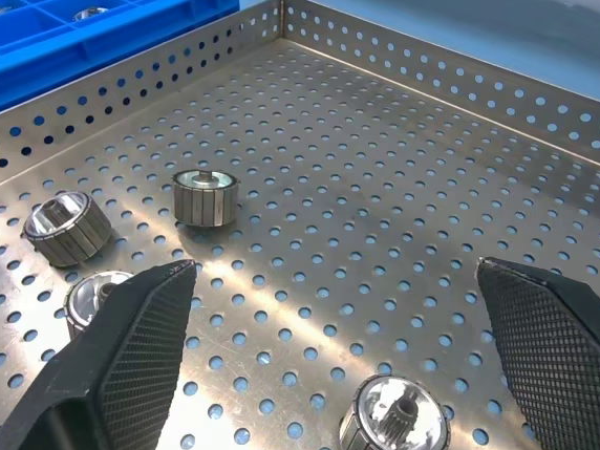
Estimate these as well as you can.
Is it the case that the spot at pixel (420, 201) is closer to the camera than the spot at pixel (142, 365)? Answer yes or no.
No.
How far are the spot at pixel (420, 201) and the spot at pixel (366, 144) from each other?
68 mm.
Which has the larger depth value, the spot at pixel (335, 404) or the spot at pixel (366, 144)?
The spot at pixel (366, 144).
